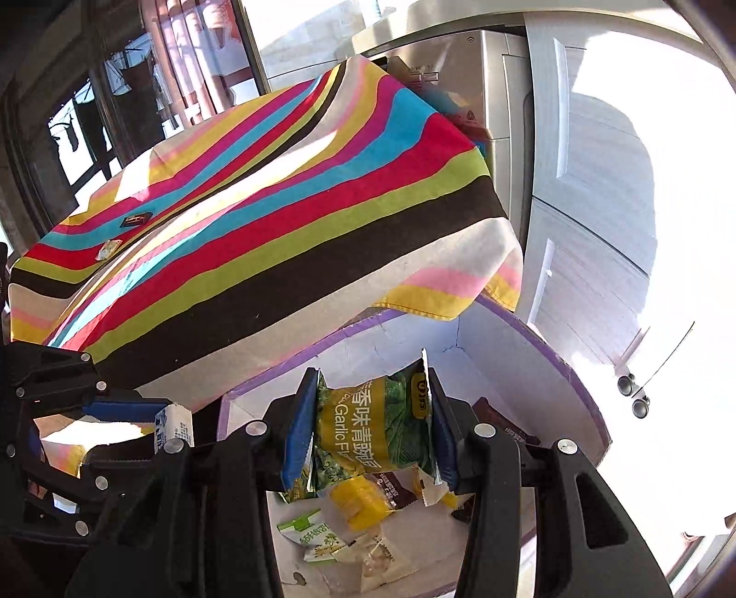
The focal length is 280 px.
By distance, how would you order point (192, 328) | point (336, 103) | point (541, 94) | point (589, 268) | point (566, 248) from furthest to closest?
point (336, 103), point (566, 248), point (589, 268), point (541, 94), point (192, 328)

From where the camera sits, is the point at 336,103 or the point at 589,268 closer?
the point at 589,268

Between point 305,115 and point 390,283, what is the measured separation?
45.8 centimetres

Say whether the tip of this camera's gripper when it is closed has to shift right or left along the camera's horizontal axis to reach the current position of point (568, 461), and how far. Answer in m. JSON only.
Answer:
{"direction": "right", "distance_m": 0.054}

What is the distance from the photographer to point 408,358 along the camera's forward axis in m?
0.36

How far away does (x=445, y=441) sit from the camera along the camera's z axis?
77 mm

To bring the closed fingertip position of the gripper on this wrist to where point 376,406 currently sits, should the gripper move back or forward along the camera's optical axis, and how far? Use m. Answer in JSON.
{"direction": "back", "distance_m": 0.029}

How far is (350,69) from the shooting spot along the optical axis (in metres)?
0.34

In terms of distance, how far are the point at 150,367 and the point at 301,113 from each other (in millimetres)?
537

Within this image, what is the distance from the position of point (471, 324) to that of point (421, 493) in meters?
0.20

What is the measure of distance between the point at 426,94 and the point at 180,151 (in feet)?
2.00

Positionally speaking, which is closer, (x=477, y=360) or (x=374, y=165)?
(x=374, y=165)

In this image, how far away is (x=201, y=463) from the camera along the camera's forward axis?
64 mm

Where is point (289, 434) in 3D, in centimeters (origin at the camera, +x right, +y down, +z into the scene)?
(-2.4, 3.8, 7.6)

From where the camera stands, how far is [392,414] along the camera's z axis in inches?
3.85

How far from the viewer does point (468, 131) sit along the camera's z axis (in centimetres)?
26.5

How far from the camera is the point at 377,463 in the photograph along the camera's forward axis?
0.09m

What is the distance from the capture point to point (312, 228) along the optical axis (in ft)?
0.75

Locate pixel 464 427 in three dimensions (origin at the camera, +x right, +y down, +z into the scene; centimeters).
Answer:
(3.0, 3.8, 8.1)

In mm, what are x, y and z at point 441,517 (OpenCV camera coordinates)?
(75, 222, 230)

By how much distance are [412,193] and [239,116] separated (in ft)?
1.94

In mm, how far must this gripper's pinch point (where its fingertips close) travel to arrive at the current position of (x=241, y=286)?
126

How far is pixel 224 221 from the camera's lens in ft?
0.99

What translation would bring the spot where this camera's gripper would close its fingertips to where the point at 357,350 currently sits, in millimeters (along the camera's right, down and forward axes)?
(-15, 13, 190)

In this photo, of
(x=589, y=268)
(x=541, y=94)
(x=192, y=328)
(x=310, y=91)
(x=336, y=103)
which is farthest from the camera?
(x=310, y=91)

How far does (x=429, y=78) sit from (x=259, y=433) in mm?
396
